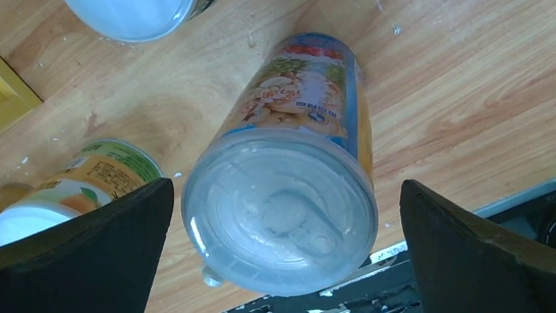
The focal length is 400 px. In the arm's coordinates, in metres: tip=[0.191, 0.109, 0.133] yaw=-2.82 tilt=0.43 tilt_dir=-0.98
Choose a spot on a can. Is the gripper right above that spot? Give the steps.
Can: pixel (109, 167)
Spot straight below the gripper: (285, 191)
Gap right in the picture ≈ -0.135 m
Gap up in the picture ≈ -0.052 m (as if seen from straight overhead; perspective puts the point's pixel above the landing spot)
Picture right, in the arm's axes = (cos(yaw), sin(yaw)) = (cos(-2.82), sin(-2.82)) = (-0.949, -0.316)
Picture up, in the arm's axes = (-sin(yaw), cos(yaw)) = (0.316, -0.949)
Move = gap right × picture right + gap up × picture up = -0.135 × (-0.949, -0.316) + (-0.052) × (0.316, -0.949) = (0.112, 0.092) m
Target = tip + move = (0.191, 0.109) + (0.112, 0.092) = (0.303, 0.201) m
Length of the move = √(0.112² + 0.092²) = 0.145 m
Lined up (within 0.02 m)? 0.145 ≥ 0.02, so no
